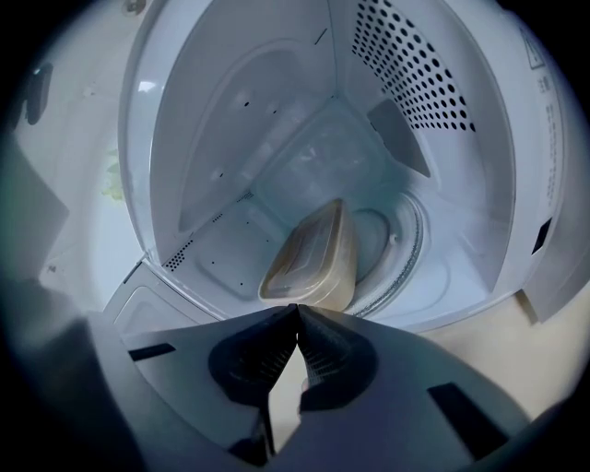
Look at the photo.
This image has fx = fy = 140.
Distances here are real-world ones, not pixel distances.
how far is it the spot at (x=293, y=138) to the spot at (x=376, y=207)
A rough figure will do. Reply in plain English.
Between the spot at (x=293, y=138) and the spot at (x=376, y=207), the distance is 8 inches.
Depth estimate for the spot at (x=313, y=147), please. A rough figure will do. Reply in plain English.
The camera depth at the spot at (x=313, y=147) is 10 inches.
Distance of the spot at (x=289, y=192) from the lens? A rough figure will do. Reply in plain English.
From the viewpoint of this photo, the spot at (x=289, y=192) is 13 inches away.
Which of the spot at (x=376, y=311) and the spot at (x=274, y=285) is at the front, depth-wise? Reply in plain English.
Comparing the spot at (x=376, y=311) with the spot at (x=274, y=285), the nearer to the camera is the spot at (x=376, y=311).
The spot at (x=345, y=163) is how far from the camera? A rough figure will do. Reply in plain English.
The spot at (x=345, y=163) appears at a camera distance of 10 inches.
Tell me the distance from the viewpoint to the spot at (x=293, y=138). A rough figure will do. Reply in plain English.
The camera is separated from the spot at (x=293, y=138) by 9 inches.
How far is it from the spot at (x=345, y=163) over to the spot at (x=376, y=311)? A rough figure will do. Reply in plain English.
From the spot at (x=345, y=163) to the spot at (x=376, y=311) it is 10 inches.
